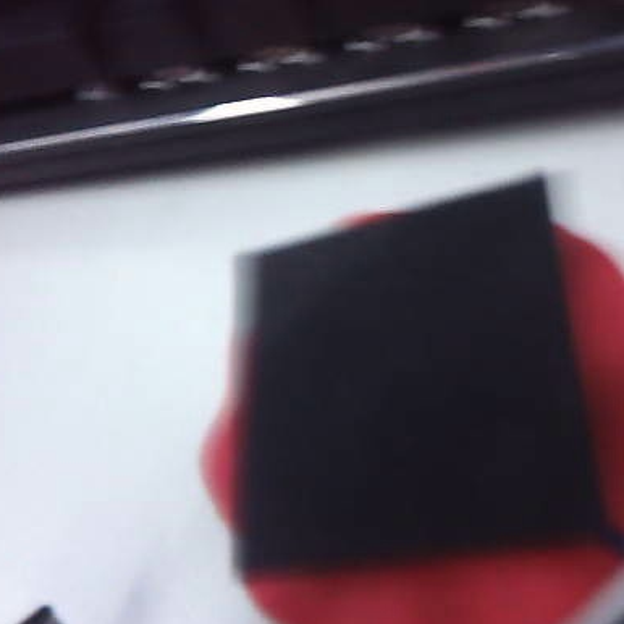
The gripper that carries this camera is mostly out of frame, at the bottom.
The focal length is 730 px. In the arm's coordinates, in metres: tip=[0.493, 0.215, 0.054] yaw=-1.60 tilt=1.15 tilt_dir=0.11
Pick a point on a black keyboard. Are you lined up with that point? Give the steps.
Black keyboard: pixel (34, 62)
Going straight down, the gripper lands at: (333, 616)
Gap right in the picture ≈ -0.070 m
Gap up in the picture ≈ 0.114 m
Picture right, in the arm's axes = (cos(yaw), sin(yaw)) = (cos(-1.60), sin(-1.60)) = (-0.029, -1.000)
Picture up, in the arm's axes = (-sin(yaw), cos(yaw)) = (1.000, -0.029)
Move = gap right * picture right + gap up * picture up = -0.070 * (-0.029, -1.000) + 0.114 * (1.000, -0.029) = (0.116, 0.067) m
Target = tip + move = (0.493, 0.215) + (0.116, 0.067) = (0.609, 0.282) m
Distance to move = sqrt(0.116^2 + 0.067^2) = 0.134 m
Lined up (within 0.02 m)? 0.134 >= 0.02, so no
